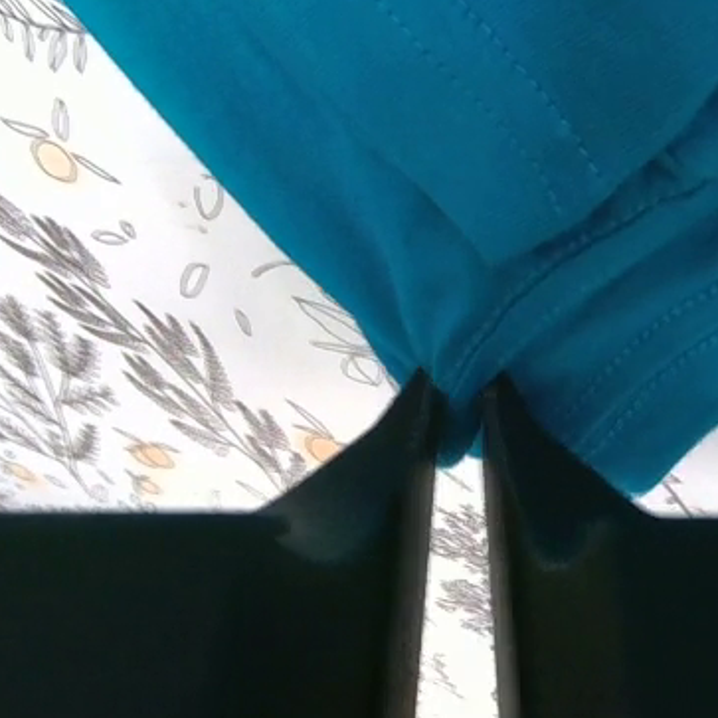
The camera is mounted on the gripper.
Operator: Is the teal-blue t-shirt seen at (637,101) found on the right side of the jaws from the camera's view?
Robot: Yes
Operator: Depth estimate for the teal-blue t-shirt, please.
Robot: Close to 9.5 cm.
